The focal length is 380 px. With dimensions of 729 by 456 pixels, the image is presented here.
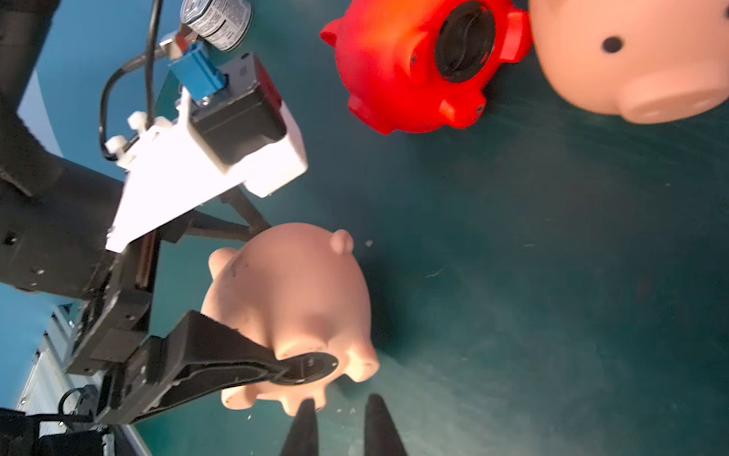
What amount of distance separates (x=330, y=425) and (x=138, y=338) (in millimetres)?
155

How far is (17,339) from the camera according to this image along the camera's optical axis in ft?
1.824

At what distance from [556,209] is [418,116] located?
10.0cm

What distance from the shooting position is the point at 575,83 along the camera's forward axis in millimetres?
191

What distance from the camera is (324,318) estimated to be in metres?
0.211

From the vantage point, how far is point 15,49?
0.380 feet

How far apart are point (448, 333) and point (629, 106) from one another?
0.148 m

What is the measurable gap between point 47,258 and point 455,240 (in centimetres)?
22.8

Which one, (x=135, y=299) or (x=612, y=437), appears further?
(x=612, y=437)

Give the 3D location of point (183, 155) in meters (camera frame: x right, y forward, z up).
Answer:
(-0.077, 0.153, 0.029)

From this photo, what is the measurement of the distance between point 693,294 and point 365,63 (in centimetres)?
20.5

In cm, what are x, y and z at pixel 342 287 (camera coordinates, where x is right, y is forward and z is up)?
(-1.3, 22.3, -3.2)

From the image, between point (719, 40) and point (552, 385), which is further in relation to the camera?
point (552, 385)

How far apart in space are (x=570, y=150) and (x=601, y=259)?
2.55 inches

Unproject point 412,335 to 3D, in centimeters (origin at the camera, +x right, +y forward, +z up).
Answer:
(3.1, 26.1, -6.7)

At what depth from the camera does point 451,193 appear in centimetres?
27.5

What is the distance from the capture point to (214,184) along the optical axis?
0.155 m

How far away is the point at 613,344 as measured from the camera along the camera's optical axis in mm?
207

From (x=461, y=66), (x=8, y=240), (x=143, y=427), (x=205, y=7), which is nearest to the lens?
(x=8, y=240)

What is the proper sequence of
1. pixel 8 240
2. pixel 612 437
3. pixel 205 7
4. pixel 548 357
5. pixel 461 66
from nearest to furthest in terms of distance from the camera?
1. pixel 8 240
2. pixel 612 437
3. pixel 548 357
4. pixel 461 66
5. pixel 205 7

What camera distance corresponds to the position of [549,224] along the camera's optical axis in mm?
237

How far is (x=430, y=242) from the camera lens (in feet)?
0.896

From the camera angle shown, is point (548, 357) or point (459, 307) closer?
point (548, 357)
